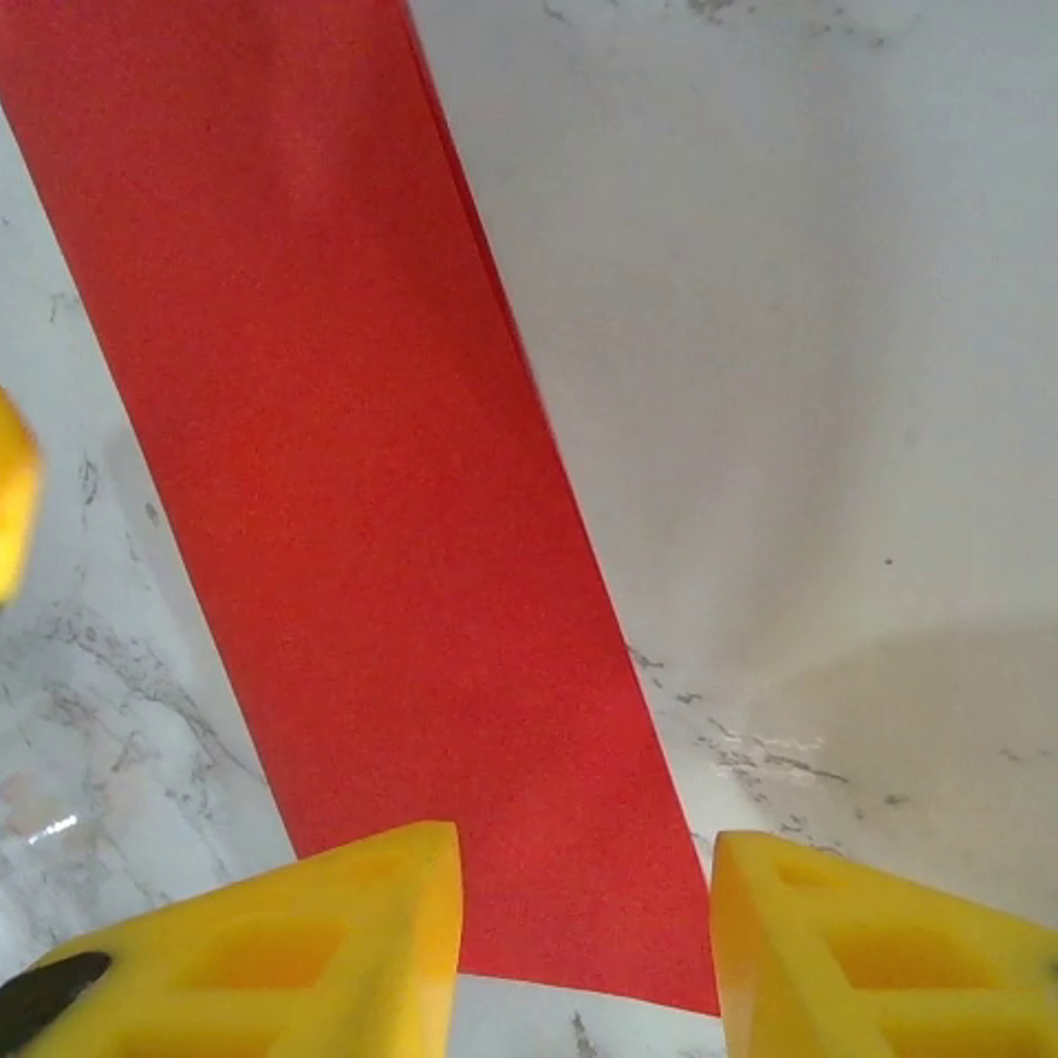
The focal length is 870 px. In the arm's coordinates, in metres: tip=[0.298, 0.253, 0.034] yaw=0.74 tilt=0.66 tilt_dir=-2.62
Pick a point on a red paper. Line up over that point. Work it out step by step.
Red paper: at (243, 166)
Spot straight below the gripper: (697, 777)
Offset right in the image ≈ -0.079 m
Offset up in the image ≈ 0.076 m
Image right, in the arm's axes = (cos(yaw), sin(yaw)) = (cos(0.74), sin(0.74)) = (0.738, 0.674)
Image up, in the arm's axes = (-sin(yaw), cos(yaw)) = (-0.674, 0.738)
Move = offset right × image right + offset up × image up = -0.079 × (0.738, 0.674) + 0.076 × (-0.674, 0.738) = (-0.110, 0.003) m
Goal = tip + move = (0.298, 0.253) + (-0.110, 0.003) = (0.188, 0.256) m
Length of the move = √((-0.110)² + 0.003²) = 0.110 m
Already lined up (within 0.02 m)? 0.110 ≥ 0.02, so no
